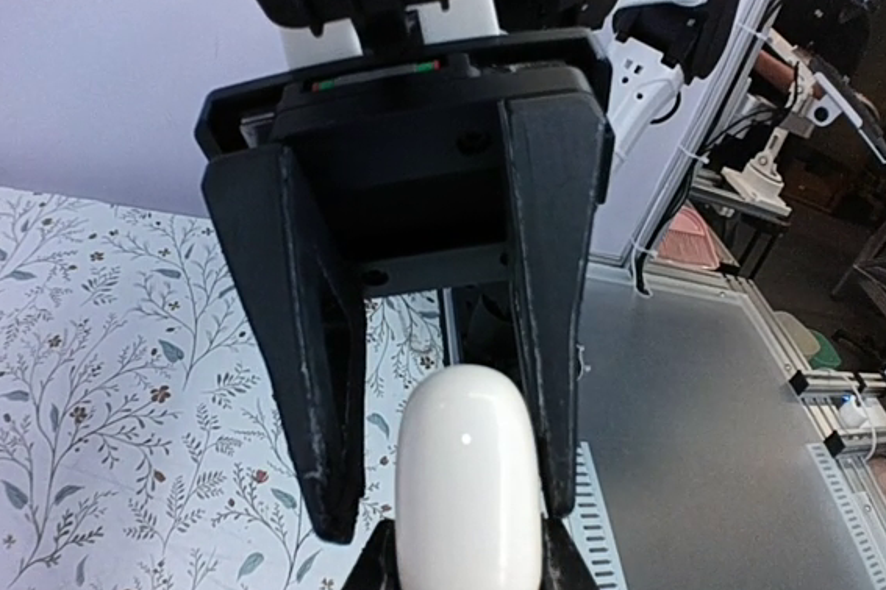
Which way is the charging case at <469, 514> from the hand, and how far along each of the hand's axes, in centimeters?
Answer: Right by 0.0 cm / up by 2.6 cm / back by 1.4 cm.
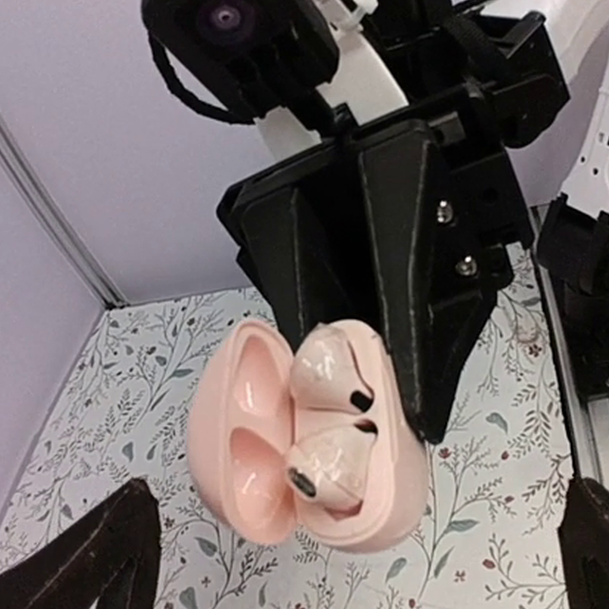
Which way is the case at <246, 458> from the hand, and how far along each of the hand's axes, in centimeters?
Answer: Left by 2.2 cm / up by 1.5 cm / forward by 0.1 cm.
